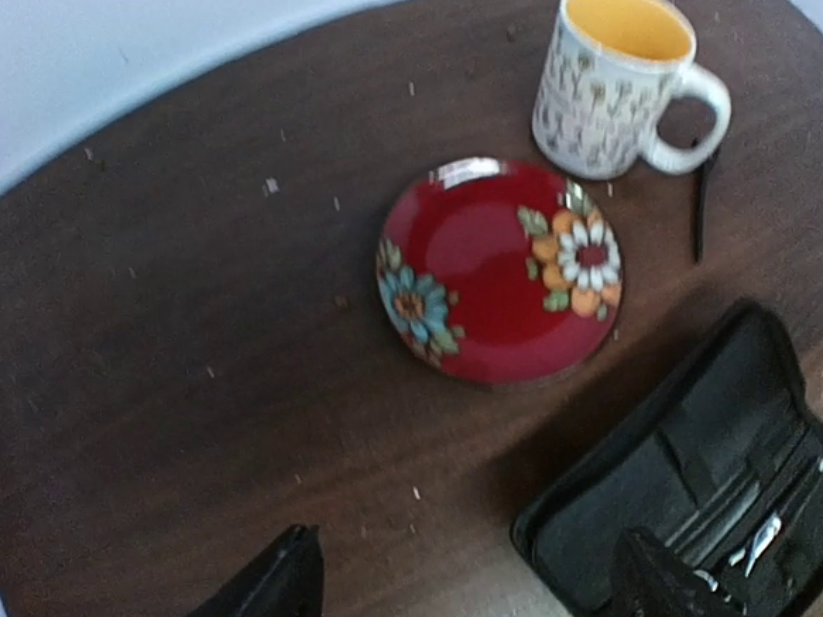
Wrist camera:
Q1. Which direction, left or right, would you tug the patterned mug to get it farther from the middle of the image?
A1. right

Q2. Nudging the patterned mug sideways with fingers on its right side in the camera's view: toward the gripper or away from the gripper?
A2. toward the gripper

